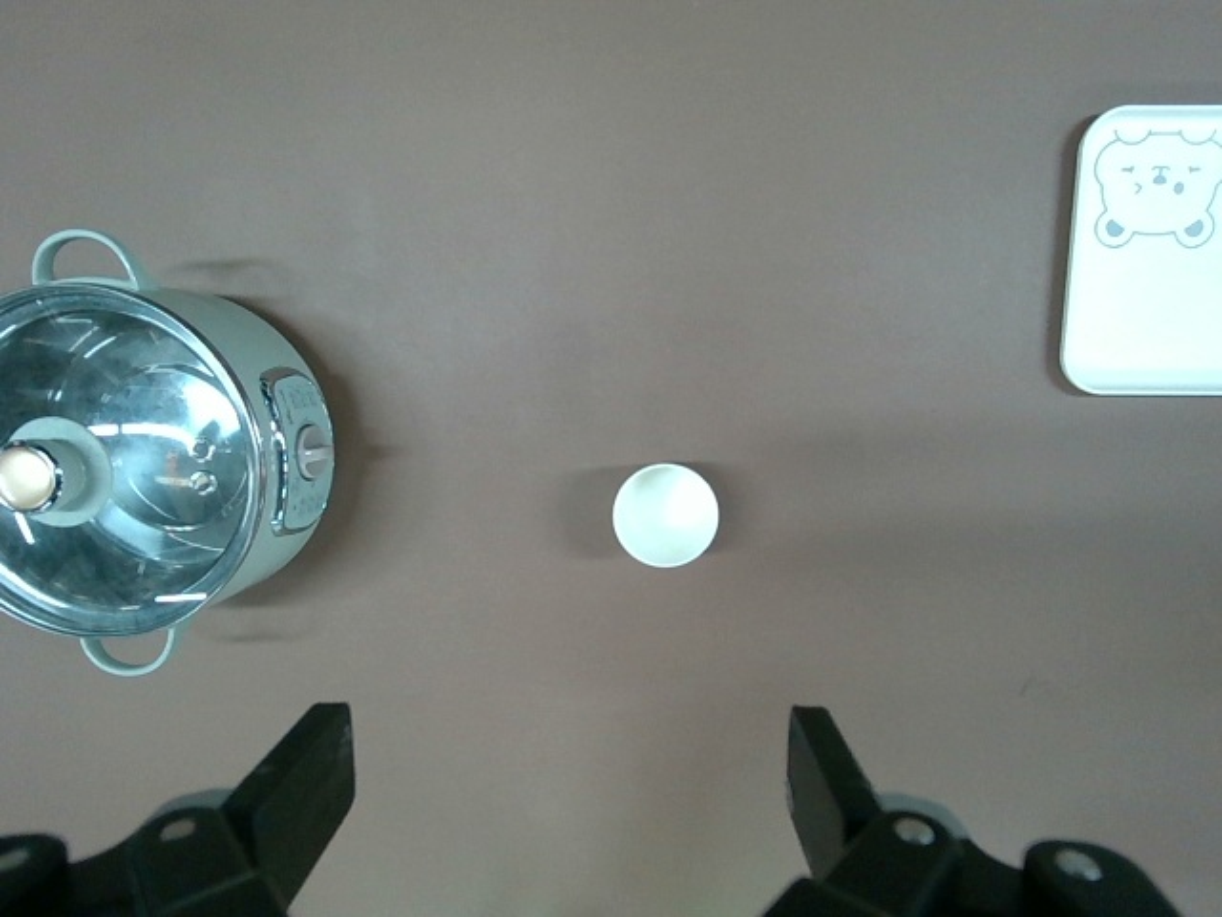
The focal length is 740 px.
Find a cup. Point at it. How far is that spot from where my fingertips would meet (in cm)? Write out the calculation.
Where the fingertips would meet: pixel (570, 746), depth: about 16.4 cm
Cup: pixel (663, 514), depth: about 58.6 cm
Forward = object depth - fingertip depth = 58.6 - 16.4 = 42.2 cm
Right of the fingertips: about 4.7 cm
Down from the fingertips: about -2.4 cm
Total distance = sqrt(forward^2 + right^2 + down^2) = sqrt(42.2^2 + 4.7^2 + (-2.4)^2) = 42.5 cm
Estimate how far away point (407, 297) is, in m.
0.608
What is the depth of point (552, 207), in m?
0.595
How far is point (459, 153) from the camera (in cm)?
59.1
